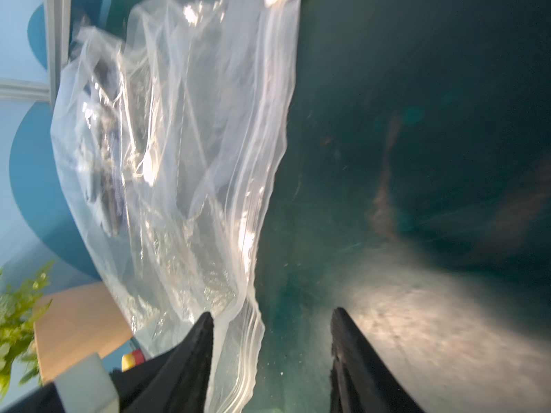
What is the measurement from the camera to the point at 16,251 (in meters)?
0.581

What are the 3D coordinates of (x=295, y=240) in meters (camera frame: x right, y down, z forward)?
(0.014, 0.022, 0.164)

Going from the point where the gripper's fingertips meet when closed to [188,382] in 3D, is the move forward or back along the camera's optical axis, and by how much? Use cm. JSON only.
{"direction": "back", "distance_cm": 2.0}

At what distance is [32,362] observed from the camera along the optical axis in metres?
0.501

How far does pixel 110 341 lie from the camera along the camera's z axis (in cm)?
58.3

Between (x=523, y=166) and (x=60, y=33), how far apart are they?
2.059ft

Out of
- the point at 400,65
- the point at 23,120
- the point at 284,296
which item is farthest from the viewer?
the point at 23,120

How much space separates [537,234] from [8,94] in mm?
986

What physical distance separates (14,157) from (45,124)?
118 mm

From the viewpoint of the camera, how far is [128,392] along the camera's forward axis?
0.517 feet

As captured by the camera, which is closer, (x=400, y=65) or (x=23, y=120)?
(x=400, y=65)

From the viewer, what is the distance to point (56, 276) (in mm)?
630

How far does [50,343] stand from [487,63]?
2.531 feet

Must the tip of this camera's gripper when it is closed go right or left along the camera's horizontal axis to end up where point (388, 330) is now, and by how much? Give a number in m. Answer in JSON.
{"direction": "right", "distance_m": 0.065}

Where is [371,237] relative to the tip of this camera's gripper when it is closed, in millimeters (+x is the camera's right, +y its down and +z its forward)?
(56, -33, 31)

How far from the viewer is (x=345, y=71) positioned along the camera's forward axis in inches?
4.86

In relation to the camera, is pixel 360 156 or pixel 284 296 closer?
pixel 360 156

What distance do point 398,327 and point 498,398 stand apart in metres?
0.039

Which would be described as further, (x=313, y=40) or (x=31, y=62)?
(x=31, y=62)

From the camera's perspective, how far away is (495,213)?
9.4cm

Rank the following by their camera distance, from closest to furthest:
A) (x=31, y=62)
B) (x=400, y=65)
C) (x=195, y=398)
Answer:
1. (x=195, y=398)
2. (x=400, y=65)
3. (x=31, y=62)

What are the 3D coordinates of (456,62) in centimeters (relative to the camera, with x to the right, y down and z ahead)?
(7.1, -5.3, 9.4)

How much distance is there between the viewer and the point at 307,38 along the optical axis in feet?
0.442

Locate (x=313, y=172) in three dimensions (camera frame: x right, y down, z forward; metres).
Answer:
(0.024, -0.020, 0.146)

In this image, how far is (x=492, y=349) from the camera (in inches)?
3.97

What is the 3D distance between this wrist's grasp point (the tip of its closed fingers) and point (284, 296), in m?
0.085
